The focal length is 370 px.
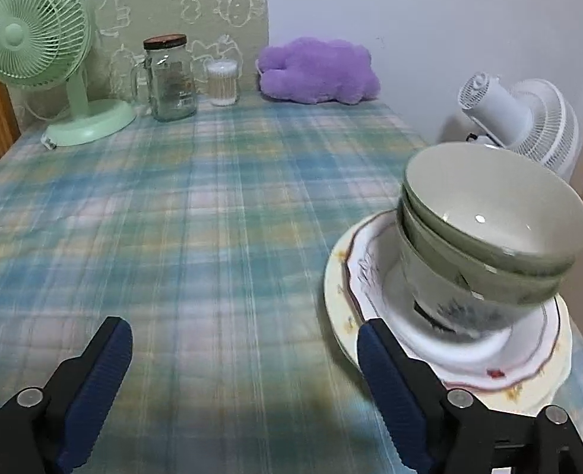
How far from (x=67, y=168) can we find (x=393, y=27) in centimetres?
66.9

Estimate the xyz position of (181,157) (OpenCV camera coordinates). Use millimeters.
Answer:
(-146, -107, 466)

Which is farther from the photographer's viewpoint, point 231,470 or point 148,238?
point 148,238

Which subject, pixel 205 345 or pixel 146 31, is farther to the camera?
pixel 146 31

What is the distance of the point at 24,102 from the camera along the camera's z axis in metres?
0.578

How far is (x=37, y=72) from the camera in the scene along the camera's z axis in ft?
1.283

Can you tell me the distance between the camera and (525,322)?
233 millimetres

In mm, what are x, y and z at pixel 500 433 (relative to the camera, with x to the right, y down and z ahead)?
(51, 46, 68)

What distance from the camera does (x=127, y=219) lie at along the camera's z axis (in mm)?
361

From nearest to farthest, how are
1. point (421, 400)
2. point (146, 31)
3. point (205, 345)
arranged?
point (421, 400) → point (205, 345) → point (146, 31)

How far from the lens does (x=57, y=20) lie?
0.343m

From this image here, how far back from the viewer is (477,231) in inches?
9.18

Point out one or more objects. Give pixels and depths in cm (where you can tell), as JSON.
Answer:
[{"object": "bowls", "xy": [493, 230], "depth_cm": 23.2}, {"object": "plates", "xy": [449, 338]}]

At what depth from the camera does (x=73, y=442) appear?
61 millimetres

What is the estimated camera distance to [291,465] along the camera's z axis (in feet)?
0.626

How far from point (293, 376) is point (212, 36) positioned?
2.017ft

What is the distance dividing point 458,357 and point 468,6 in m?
0.777

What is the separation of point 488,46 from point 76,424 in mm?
968
